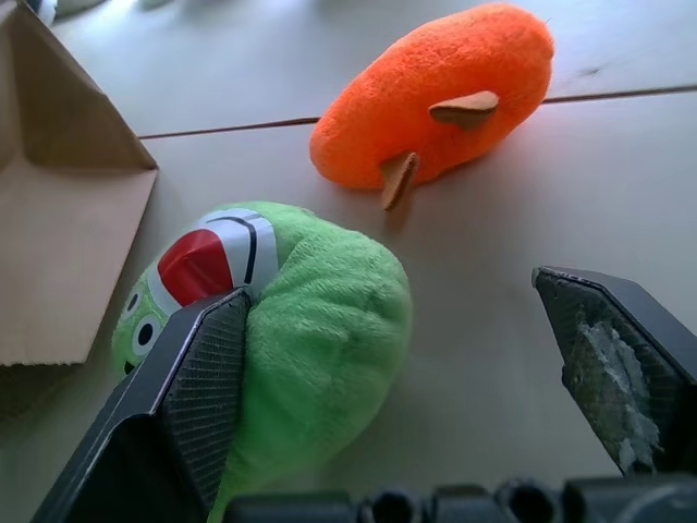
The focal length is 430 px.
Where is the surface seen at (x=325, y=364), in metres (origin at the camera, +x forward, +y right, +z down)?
(0.089, -0.004, 0.021)

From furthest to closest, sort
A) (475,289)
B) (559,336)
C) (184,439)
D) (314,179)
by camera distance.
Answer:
1. (314,179)
2. (475,289)
3. (559,336)
4. (184,439)

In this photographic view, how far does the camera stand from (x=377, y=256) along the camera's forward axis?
10.5 cm

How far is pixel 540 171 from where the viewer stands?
14.6 cm

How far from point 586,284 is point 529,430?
40 millimetres

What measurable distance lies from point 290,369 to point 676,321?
0.224ft

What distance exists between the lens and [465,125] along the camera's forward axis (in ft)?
0.447

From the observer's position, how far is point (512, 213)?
139mm

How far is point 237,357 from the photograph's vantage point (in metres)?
0.092

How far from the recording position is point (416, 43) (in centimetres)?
14.1

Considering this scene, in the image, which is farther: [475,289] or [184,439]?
[475,289]

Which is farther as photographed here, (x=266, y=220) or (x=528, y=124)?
(x=528, y=124)

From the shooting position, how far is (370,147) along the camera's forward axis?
0.495 feet

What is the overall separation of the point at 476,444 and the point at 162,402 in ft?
0.241

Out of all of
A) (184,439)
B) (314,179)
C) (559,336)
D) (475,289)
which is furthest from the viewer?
(314,179)

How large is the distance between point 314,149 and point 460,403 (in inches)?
4.24

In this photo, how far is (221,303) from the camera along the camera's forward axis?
88 mm

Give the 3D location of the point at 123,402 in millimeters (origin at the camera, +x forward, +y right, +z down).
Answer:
(61, -32, 20)

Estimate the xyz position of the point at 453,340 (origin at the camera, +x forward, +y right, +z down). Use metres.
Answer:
(0.116, 0.030, 0.021)

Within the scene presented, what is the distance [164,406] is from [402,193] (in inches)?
4.17

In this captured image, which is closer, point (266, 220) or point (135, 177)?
point (266, 220)

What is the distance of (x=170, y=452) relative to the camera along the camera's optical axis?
6.3 centimetres

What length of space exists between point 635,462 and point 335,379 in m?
0.052
